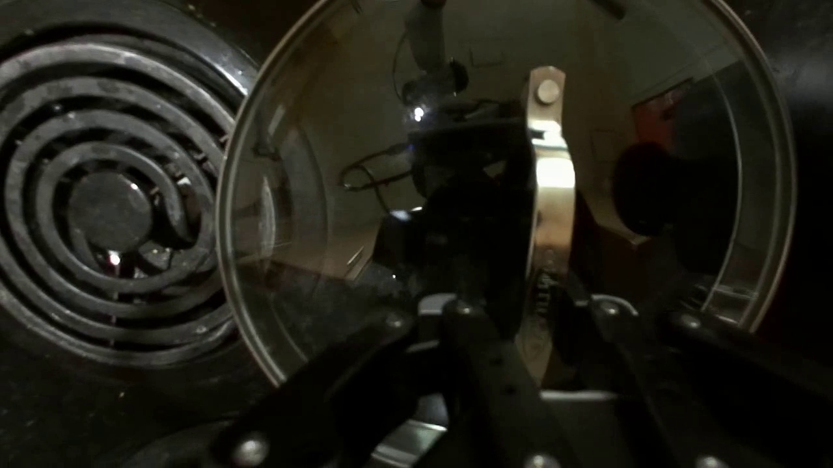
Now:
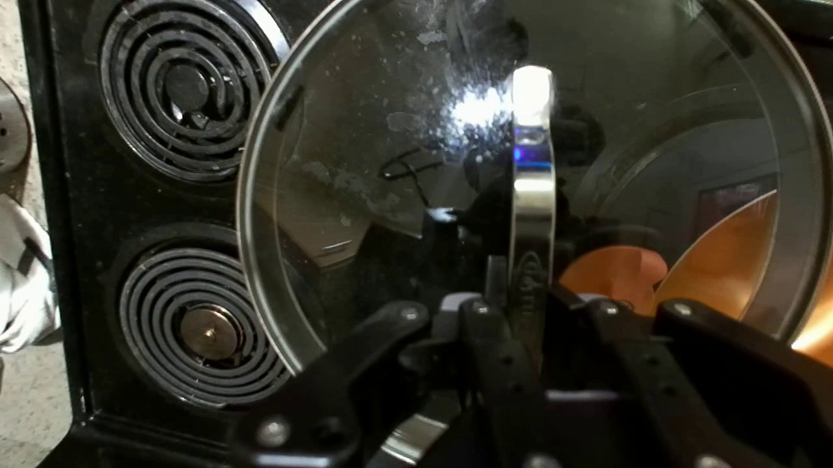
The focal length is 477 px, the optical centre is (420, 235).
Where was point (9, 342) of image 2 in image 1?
out of view
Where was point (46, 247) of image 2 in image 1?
out of view
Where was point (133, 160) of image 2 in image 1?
[64, 360]
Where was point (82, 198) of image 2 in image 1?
[2, 447]
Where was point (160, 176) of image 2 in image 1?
[116, 372]
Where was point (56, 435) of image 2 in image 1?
out of view
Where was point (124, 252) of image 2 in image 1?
out of view
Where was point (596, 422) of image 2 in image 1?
on the gripper
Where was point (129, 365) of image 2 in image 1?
out of view
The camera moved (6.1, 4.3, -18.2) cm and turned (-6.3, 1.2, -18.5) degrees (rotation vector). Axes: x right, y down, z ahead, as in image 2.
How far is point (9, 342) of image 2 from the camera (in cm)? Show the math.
Same point in image 1: out of view, so can't triangulate
Depth by eye ≈ 50.8 cm
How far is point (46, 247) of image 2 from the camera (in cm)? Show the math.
Same point in image 1: out of view, so can't triangulate
Depth by eye ≈ 51.5 cm
